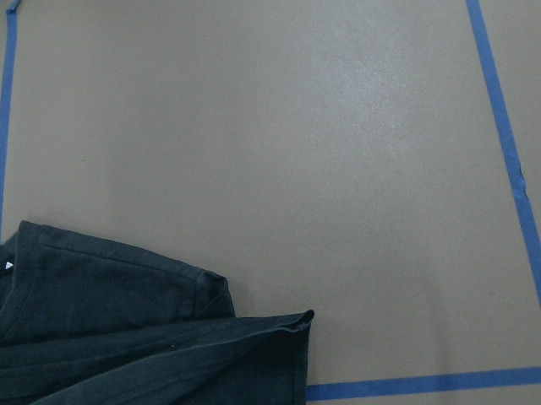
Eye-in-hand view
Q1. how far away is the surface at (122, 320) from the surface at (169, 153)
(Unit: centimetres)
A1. 13.1cm

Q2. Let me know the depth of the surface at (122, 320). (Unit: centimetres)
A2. 28.3cm

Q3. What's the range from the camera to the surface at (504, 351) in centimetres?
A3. 25.1cm

